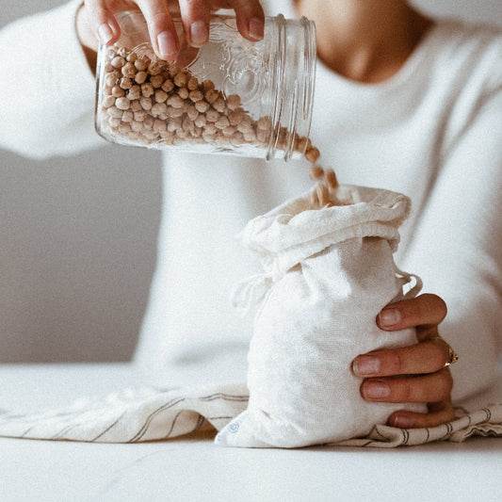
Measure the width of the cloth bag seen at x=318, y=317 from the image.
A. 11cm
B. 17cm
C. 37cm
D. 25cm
A
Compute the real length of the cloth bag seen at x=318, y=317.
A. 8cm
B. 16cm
B
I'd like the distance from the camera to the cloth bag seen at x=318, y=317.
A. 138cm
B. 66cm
B
